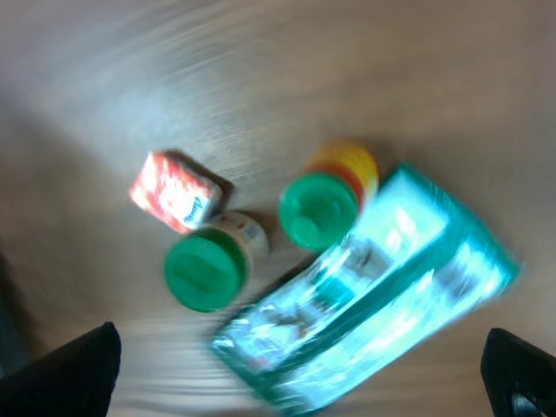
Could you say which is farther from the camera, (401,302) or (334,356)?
(334,356)

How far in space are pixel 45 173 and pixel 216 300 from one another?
0.262 m

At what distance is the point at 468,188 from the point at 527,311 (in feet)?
0.409

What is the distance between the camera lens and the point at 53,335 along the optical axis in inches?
18.80

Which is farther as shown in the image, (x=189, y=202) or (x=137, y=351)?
(x=137, y=351)

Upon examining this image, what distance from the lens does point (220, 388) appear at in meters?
0.429

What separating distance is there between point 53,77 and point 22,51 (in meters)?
0.043

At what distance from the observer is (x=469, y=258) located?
30.9 cm

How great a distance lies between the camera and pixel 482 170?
30.4 cm

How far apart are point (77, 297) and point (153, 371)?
12.5 cm

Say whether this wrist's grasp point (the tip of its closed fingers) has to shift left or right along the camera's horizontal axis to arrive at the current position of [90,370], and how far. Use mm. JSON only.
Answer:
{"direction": "left", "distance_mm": 47}

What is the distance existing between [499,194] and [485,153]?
0.037 m

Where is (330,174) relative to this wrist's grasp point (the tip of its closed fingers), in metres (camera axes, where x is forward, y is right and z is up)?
(0.135, 0.027, 0.056)

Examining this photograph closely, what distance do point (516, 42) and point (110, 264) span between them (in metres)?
0.443

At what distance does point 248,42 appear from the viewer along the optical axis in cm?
33.3

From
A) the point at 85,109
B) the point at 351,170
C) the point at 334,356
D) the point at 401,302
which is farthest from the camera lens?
the point at 85,109

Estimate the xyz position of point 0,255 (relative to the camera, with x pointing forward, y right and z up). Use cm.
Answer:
(47.0, -33.3, -5.7)

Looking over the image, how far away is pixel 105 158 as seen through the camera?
39.9 cm

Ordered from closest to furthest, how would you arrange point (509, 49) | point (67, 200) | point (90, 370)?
point (90, 370) < point (509, 49) < point (67, 200)

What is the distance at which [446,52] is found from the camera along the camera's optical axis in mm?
292

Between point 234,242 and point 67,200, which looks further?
point 67,200

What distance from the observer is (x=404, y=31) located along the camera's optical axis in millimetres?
297

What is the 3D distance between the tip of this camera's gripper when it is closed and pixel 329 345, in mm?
289

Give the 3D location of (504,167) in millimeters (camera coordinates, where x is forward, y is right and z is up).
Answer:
(298, 188, 34)

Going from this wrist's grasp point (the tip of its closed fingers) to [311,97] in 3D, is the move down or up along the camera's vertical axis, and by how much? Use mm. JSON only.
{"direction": "up", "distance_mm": 132}

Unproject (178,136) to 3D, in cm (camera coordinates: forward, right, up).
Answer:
(37.1, -9.5, 7.0)

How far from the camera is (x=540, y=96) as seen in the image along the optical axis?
0.280 meters
